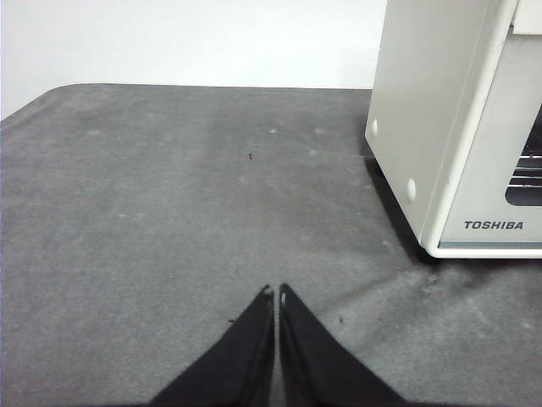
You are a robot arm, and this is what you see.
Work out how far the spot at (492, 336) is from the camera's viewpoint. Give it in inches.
9.7 in.
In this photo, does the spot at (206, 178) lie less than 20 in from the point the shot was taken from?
Yes.
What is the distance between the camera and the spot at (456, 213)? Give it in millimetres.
255 mm.
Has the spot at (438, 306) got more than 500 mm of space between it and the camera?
No.
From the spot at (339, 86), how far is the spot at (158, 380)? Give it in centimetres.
58.3 cm.
